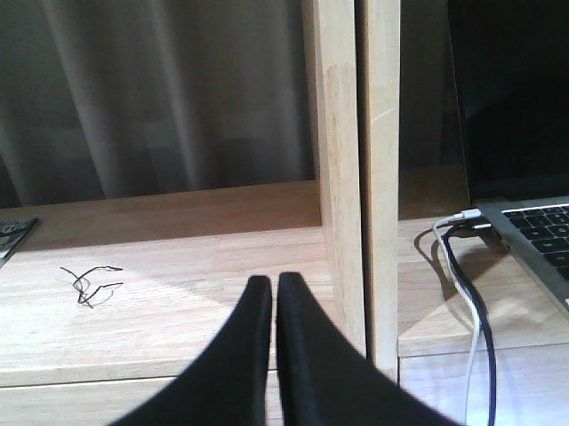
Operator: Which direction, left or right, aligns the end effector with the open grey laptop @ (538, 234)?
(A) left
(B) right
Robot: (B)
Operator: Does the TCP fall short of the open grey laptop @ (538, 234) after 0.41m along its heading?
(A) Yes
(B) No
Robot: (B)
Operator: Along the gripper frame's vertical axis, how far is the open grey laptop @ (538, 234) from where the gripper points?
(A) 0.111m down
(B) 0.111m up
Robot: (A)
